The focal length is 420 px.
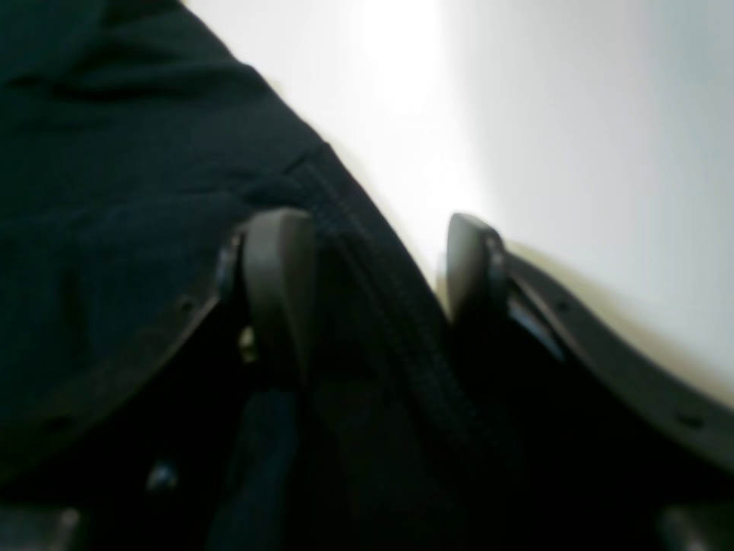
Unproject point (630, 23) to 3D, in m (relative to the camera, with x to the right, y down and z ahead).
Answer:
(0.085, -0.081, 0.132)

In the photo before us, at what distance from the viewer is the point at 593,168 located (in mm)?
117

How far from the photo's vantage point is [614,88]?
0.408 feet

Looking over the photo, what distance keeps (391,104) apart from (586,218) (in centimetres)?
6.7

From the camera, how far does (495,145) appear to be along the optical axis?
12.2cm

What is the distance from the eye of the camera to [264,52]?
13.9 cm

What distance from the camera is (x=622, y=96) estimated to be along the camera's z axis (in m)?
0.123

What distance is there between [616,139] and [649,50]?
3.6 cm

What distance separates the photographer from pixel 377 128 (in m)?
0.127

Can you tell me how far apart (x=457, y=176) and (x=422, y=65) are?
0.041m

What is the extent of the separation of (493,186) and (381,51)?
6.0 cm

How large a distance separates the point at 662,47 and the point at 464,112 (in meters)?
0.067

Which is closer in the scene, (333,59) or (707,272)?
(707,272)

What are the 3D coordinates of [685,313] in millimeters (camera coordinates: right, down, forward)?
(80, 10, 102)

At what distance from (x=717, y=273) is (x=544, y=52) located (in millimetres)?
82

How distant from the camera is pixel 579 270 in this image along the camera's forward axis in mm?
109

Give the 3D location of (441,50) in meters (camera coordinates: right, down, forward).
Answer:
(0.024, -0.072, 0.134)

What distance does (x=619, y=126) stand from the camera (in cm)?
12.0

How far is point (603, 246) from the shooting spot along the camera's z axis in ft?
0.359
